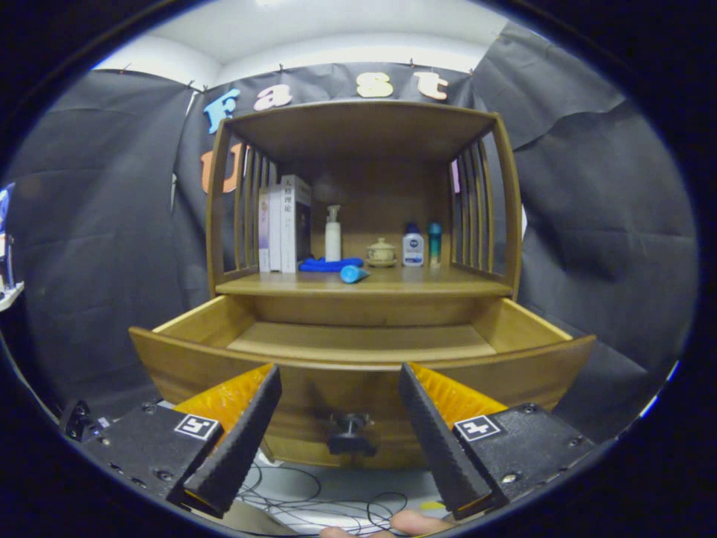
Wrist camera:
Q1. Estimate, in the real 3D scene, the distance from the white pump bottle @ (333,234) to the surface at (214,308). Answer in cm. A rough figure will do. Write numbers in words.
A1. forty centimetres

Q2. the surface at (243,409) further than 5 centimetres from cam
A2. yes

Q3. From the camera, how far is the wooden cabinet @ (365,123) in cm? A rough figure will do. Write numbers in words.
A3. forty-three centimetres

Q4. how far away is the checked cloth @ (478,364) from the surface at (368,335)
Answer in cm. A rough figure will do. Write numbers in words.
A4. not in this picture

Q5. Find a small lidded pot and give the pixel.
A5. (381,252)

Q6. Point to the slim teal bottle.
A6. (434,241)

